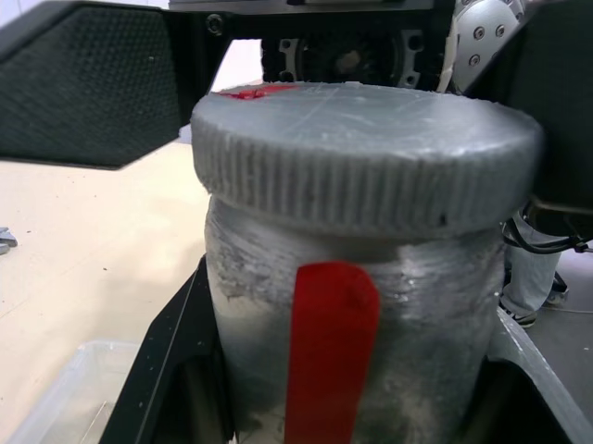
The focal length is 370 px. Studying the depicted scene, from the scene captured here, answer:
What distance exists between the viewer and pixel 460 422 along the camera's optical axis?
0.064 meters

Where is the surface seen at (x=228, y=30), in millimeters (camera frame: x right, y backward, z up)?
(-18, -95, 50)

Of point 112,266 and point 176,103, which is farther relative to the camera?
point 112,266

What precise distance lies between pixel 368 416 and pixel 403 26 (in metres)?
0.098

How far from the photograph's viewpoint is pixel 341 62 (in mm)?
112

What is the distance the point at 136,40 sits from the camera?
71 mm

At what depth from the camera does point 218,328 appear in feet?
0.208

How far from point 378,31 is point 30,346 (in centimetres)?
28.8

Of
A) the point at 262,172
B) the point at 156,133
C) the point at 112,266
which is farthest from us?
the point at 112,266

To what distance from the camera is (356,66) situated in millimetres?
111

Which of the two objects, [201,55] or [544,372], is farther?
[201,55]

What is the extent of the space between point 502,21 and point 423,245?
174mm

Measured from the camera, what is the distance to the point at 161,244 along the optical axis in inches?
14.32

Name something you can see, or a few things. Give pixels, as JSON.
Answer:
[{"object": "clear plastic box", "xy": [65, 389]}, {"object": "jar", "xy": [357, 334]}]

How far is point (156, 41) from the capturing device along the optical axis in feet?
0.243

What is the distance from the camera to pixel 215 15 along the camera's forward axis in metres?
0.092

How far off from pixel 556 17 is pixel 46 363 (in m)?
0.299

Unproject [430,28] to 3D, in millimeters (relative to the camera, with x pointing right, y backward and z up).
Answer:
(37, -101, 54)
